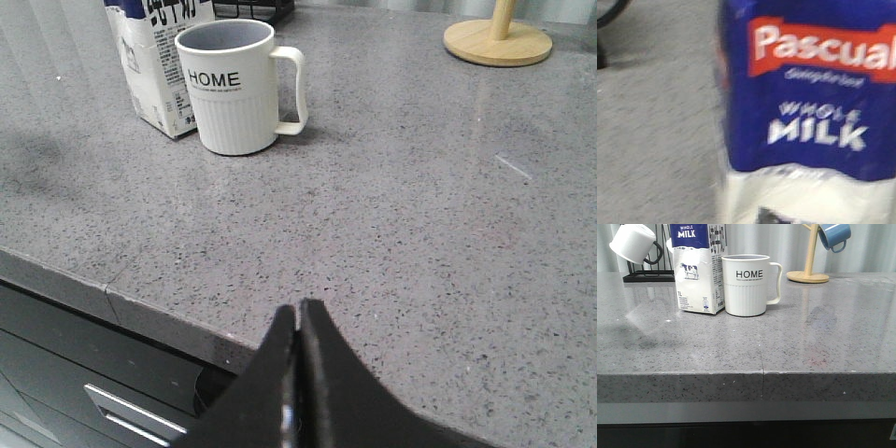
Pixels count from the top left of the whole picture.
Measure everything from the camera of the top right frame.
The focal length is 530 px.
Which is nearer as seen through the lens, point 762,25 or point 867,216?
point 762,25

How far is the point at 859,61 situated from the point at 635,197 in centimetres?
21.3

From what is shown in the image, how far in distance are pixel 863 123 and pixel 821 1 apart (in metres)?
0.050

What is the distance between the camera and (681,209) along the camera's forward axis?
34.2cm

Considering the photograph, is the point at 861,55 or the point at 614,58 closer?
the point at 861,55

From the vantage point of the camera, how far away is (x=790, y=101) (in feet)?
0.625

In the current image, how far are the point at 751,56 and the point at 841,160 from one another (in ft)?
0.187

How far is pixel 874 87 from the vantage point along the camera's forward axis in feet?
0.614

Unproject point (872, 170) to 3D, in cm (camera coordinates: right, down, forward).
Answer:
(4.9, 2.3, 20.7)

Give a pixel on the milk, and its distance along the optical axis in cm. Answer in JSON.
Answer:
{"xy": [830, 97], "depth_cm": 19.0}

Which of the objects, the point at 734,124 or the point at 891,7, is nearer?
the point at 891,7

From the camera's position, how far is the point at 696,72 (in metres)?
0.475

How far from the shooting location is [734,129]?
199 mm

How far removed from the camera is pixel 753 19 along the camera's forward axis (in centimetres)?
17.2

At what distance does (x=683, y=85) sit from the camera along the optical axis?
1.499ft

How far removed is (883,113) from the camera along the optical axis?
0.634ft

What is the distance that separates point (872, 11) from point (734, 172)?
0.268 feet

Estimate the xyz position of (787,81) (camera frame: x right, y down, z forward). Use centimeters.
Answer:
(1.4, -1.1, 18.6)
